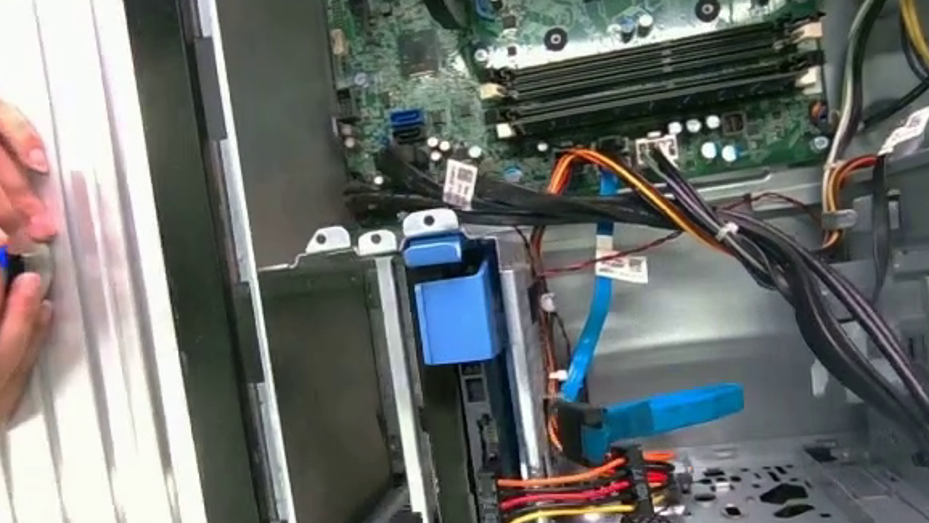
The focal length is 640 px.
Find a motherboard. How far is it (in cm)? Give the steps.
Location: (510, 32)
Edge pixels: (330, 44), (820, 44)
Size in pixels = 820 - 330 = 490 px
Actual size ≈ 24.9 cm
Depth = focal length · actual size / size in pixels = 640 · 24.9 / 490 = 32.5 cm
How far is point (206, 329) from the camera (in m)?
0.197
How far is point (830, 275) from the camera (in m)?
0.244
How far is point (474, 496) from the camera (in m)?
0.209
